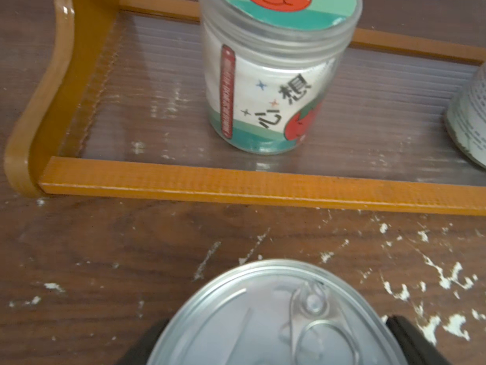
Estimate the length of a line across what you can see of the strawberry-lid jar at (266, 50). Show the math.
Actual size ~ 7.4 cm
Endpoints: (203, 50), (344, 50)
Apparent size = 344 - 203 = 141 px
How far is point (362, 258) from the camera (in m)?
0.18
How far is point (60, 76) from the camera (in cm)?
16.2
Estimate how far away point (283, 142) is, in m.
0.18
